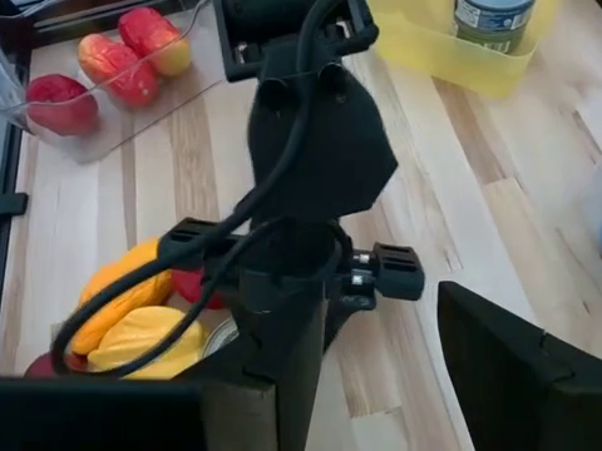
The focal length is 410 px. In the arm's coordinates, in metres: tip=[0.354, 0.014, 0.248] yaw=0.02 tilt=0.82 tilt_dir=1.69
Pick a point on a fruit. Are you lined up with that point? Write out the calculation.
Fruit: at (62, 108)
Spot straight below the gripper: (388, 386)
Error right in the picture ≈ -0.316 m
Error up in the picture ≈ 0.255 m
Picture right, in the arm's axes = (cos(yaw), sin(yaw)) = (cos(0.02), sin(0.02)) = (1.000, 0.020)
Picture up, in the arm's axes = (-sin(yaw), cos(yaw)) = (-0.020, 1.000)
Move = error right × picture right + error up × picture up = -0.316 × (1.000, 0.020) + 0.255 × (-0.020, 1.000) = (-0.321, 0.249) m
Goal = tip + move = (0.354, 0.014) + (-0.321, 0.249) = (0.033, 0.263) m
Distance to move = √((-0.321)² + 0.249²) = 0.406 m
Lined up (within 0.02 m)? 0.406 ≥ 0.02, so no
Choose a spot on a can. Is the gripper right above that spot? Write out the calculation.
Can: at (491, 20)
Spot straight below the gripper: (388, 386)
Error right in the picture ≈ 0.123 m
Error up in the picture ≈ 0.354 m
Picture right, in the arm's axes = (cos(yaw), sin(yaw)) = (cos(0.02), sin(0.02)) = (1.000, 0.020)
Picture up, in the arm's axes = (-sin(yaw), cos(yaw)) = (-0.020, 1.000)
Move = error right × picture right + error up × picture up = 0.123 × (1.000, 0.020) + 0.354 × (-0.020, 1.000) = (0.116, 0.356) m
Goal = tip + move = (0.354, 0.014) + (0.116, 0.356) = (0.470, 0.370) m
Distance to move = √(0.116² + 0.356²) = 0.374 m
Lined up (within 0.02 m)? 0.374 ≥ 0.02, so no
